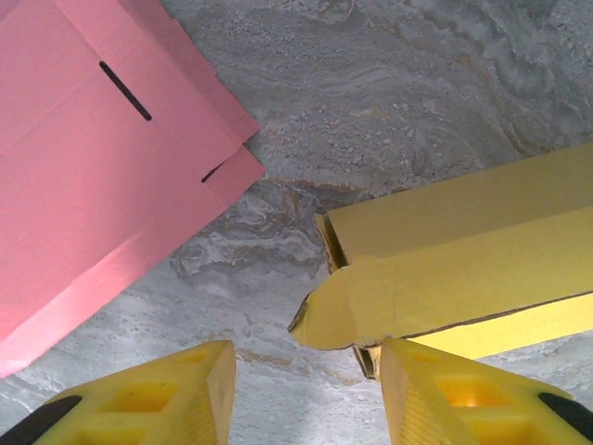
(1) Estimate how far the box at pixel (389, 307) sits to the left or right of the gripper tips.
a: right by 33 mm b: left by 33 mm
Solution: a
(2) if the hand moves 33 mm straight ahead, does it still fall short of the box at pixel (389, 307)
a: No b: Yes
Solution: b
